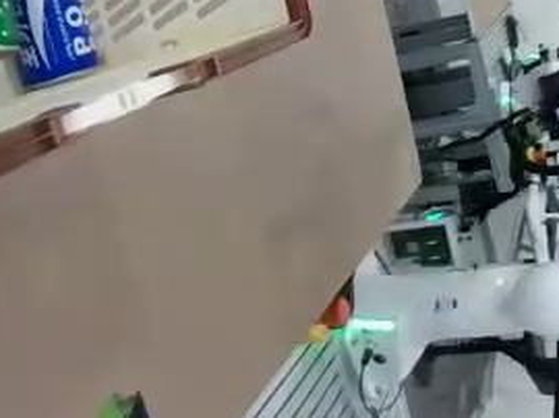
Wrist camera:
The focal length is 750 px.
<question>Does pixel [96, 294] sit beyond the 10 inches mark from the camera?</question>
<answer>yes</answer>
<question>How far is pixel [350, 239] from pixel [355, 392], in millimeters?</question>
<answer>approx. 374 millimeters</answer>
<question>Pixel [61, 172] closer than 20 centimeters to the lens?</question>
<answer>no</answer>
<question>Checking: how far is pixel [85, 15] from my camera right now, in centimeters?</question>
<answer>approx. 52.3 centimeters</answer>
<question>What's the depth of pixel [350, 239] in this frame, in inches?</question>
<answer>approx. 39.9 inches</answer>
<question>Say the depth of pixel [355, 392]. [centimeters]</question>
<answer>approx. 126.3 centimeters</answer>
